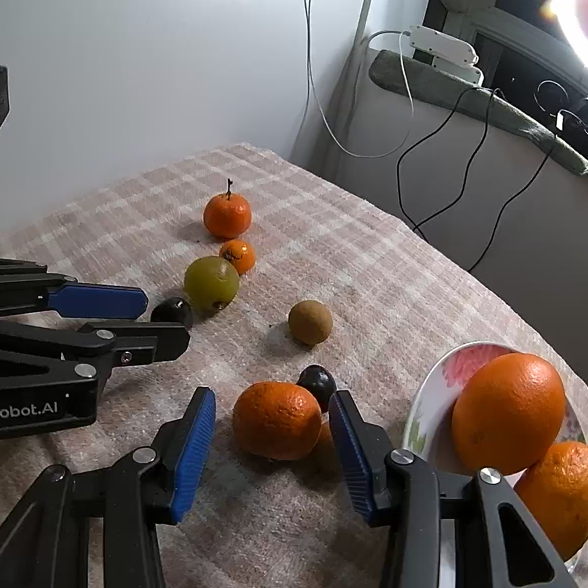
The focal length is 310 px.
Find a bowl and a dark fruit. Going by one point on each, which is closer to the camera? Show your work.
Bowl: at (428, 428), depth ~ 13.1 cm
Dark fruit: at (173, 310), depth ~ 16.3 cm
Depths: 13.1 < 16.3
Closer: bowl
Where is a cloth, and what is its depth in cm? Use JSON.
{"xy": [271, 565], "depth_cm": 10.2}
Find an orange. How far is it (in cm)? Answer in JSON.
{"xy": [509, 410], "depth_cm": 10.3}
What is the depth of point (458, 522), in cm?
6.1
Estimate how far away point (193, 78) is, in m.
0.281
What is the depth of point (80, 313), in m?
0.142
